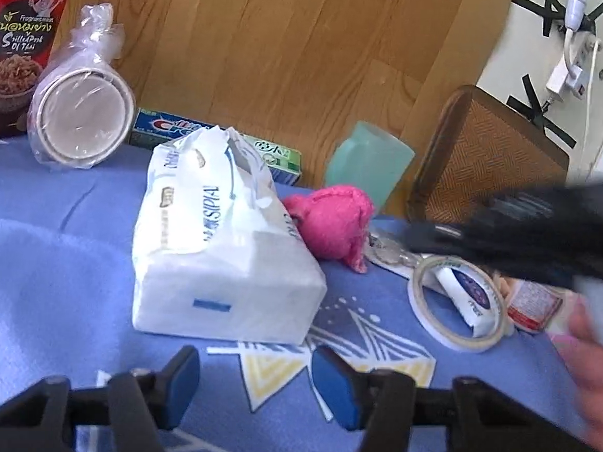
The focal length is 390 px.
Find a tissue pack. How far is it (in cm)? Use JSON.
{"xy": [222, 246], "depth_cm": 16.1}
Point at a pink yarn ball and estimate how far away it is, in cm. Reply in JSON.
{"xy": [333, 222], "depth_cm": 26.7}
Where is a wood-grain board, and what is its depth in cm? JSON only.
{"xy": [253, 12], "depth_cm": 39.5}
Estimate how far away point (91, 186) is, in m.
0.273
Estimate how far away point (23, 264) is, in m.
0.173
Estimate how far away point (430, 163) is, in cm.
51.0
